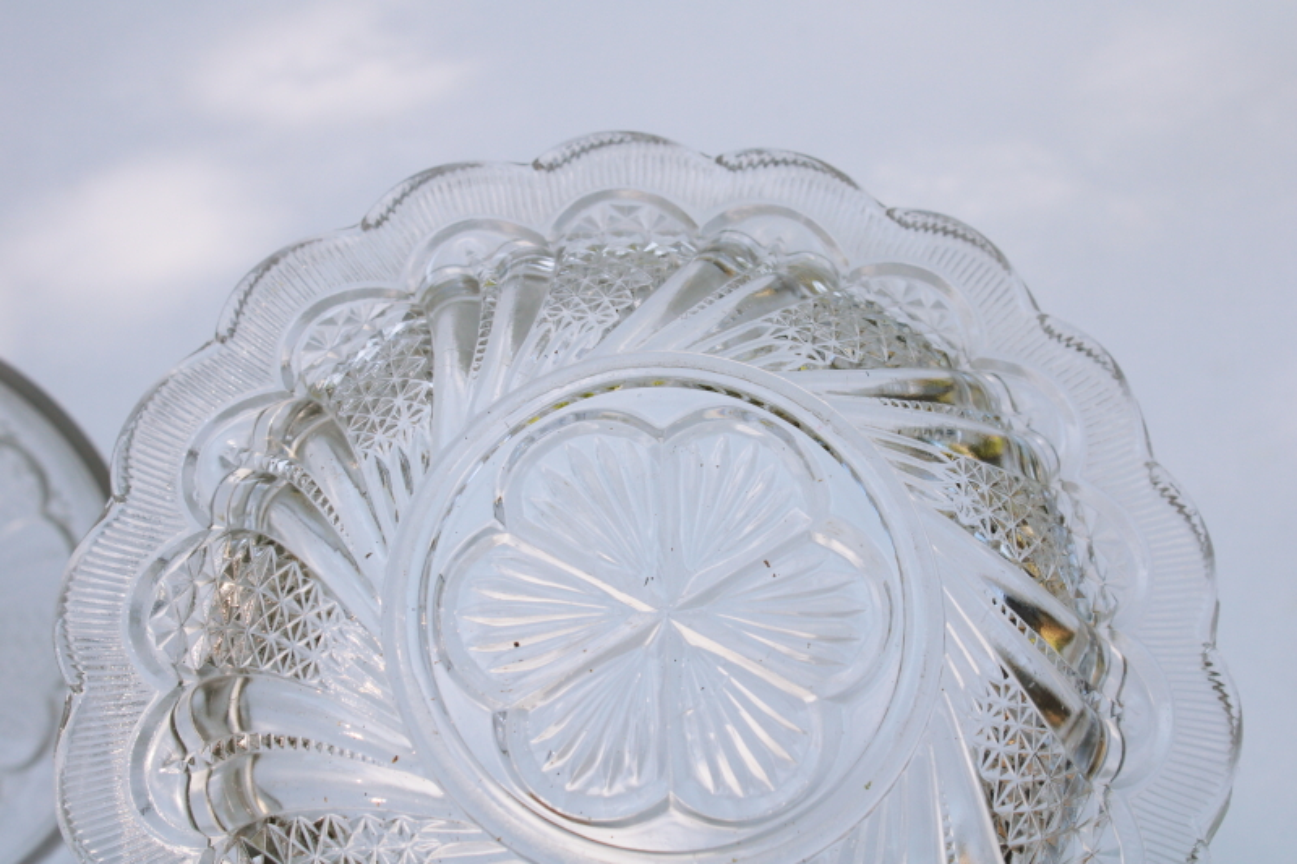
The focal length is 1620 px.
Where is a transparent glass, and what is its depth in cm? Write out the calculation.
Pixel: (644, 547)
Opposite edges: (85, 547), (1203, 555)
Span in pixels = √((1203 - 85)² + (555 - 547)²) = 1118 px
Real span ≈ 18.8 cm
Depth = focal length × real span / span in pixels = 1620 × 18.8 / 1118 = 27.2 cm
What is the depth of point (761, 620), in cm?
27.1
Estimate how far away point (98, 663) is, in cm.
26.5
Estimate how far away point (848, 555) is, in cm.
27.2
